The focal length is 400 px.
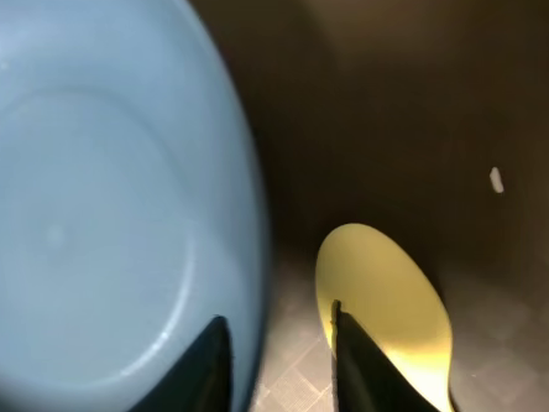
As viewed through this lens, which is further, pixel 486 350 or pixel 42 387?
pixel 42 387

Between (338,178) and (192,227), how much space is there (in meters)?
0.051

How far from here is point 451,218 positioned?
0.117 meters

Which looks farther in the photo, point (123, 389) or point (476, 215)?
point (123, 389)

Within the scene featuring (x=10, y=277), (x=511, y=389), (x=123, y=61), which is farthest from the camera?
(x=10, y=277)

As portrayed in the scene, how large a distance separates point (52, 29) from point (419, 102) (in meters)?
0.133

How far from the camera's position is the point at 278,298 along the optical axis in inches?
5.22

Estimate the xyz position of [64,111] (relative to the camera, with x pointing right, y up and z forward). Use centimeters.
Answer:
(-7.9, 3.6, 15.0)

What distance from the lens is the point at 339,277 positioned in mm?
123

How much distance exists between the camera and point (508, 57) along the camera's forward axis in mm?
112

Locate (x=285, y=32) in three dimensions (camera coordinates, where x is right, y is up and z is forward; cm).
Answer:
(0.3, 5.7, 13.1)

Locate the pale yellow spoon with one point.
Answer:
(390, 290)

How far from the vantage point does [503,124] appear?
0.369ft

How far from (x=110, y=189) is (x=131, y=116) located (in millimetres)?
28

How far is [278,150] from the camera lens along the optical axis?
0.132 m

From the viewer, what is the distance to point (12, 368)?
160mm

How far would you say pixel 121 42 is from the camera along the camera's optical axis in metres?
0.138

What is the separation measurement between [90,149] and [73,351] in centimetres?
7.7
